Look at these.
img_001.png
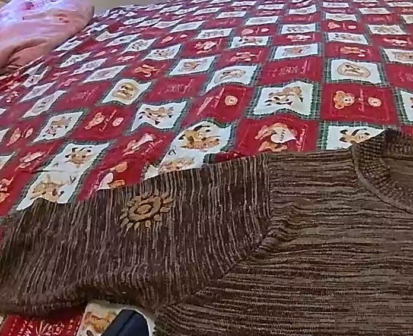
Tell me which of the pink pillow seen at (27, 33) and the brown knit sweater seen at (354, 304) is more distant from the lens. Seen from the camera, of the pink pillow seen at (27, 33) and the brown knit sweater seen at (354, 304) the further one is the pink pillow.
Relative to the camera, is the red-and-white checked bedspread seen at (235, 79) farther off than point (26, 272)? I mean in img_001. yes
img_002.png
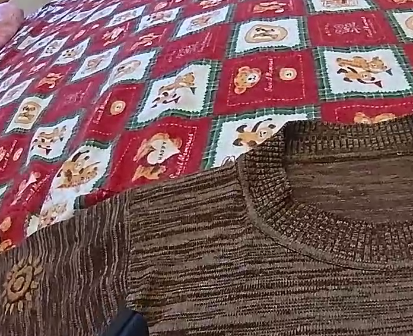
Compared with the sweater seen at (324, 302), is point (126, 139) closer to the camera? no
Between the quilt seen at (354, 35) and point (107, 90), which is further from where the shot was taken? Comparing how far point (107, 90) and the quilt seen at (354, 35) are from the camera, the farther is point (107, 90).
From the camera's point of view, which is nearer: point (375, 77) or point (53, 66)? From the camera's viewpoint, the closer of point (375, 77) and point (53, 66) is point (375, 77).
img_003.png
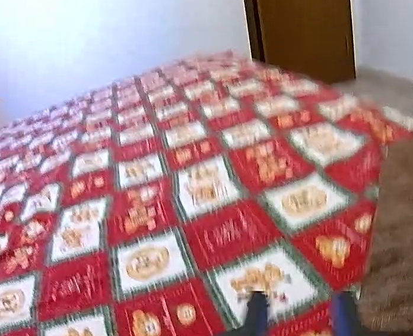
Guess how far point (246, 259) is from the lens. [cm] In this image, the depth of point (246, 259) is roughly 37.3 centimetres.
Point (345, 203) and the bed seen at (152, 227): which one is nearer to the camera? Point (345, 203) and the bed seen at (152, 227) differ in depth, and the closer of them is point (345, 203).
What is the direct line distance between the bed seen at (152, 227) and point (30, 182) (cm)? A string stretched from the bed seen at (152, 227) to point (30, 182) would measure 41.6 centimetres.
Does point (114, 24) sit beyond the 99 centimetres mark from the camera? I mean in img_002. no
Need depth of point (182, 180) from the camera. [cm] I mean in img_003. From where the picture was taken, point (182, 180) is about 57.3 centimetres away.
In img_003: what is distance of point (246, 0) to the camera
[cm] The scene depth at point (246, 0) is 244.4 centimetres.
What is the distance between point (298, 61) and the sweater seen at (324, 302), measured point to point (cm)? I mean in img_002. Between point (298, 61) and the sweater seen at (324, 302), the distance is 26.4 centimetres.
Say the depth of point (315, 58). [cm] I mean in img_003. Point (315, 58) is at a depth of 271.5 centimetres.
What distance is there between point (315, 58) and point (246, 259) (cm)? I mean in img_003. The actual distance between point (315, 58) and point (246, 259) is close to 264.9 centimetres.
